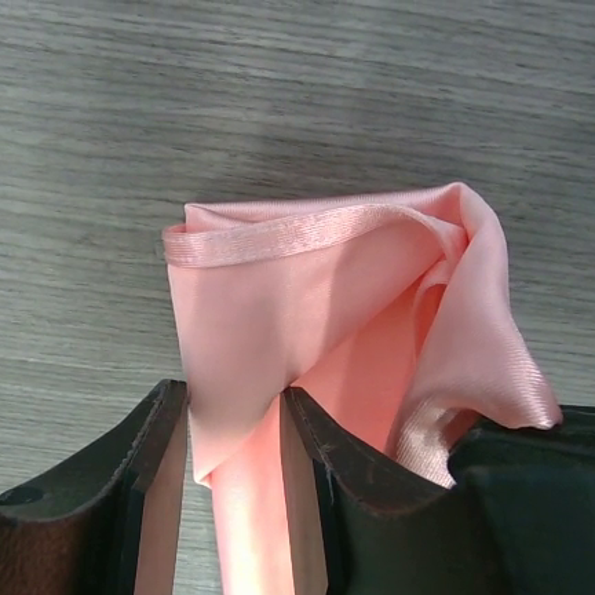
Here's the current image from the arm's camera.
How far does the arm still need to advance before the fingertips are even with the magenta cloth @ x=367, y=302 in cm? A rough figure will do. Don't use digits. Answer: One centimetre.
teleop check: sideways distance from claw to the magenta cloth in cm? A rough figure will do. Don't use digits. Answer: Right three centimetres.
